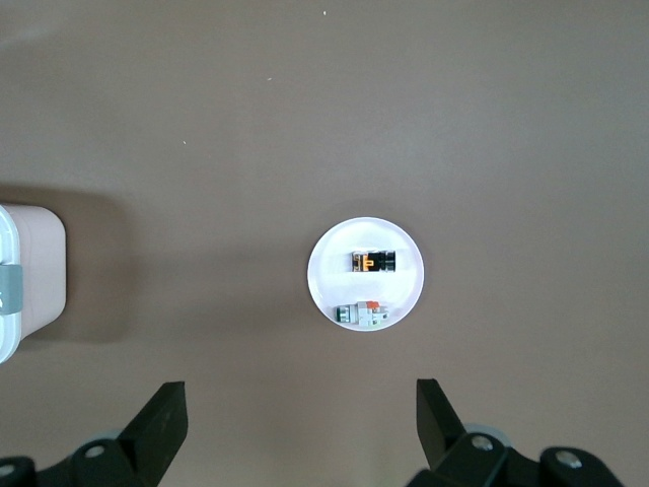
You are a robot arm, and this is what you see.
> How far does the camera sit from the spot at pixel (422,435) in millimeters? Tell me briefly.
141 millimeters.
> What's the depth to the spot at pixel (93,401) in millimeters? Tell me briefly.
685 millimeters, roughly.
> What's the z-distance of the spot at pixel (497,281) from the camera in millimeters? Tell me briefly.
Estimated at 637 millimeters.
